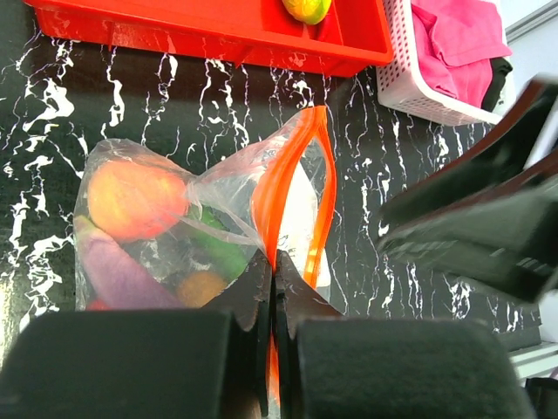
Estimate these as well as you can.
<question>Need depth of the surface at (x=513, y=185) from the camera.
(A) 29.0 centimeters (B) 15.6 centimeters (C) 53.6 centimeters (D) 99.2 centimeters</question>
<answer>B</answer>
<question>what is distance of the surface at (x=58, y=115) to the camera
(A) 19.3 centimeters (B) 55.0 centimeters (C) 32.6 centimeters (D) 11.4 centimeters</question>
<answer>C</answer>
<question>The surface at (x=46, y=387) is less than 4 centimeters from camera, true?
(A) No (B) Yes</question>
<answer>B</answer>
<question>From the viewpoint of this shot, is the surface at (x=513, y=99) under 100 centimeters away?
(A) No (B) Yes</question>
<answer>B</answer>
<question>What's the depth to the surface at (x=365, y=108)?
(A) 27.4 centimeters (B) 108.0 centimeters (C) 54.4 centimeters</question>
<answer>C</answer>
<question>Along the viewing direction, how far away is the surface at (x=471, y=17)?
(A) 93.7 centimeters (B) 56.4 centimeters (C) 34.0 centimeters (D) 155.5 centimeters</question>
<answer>B</answer>
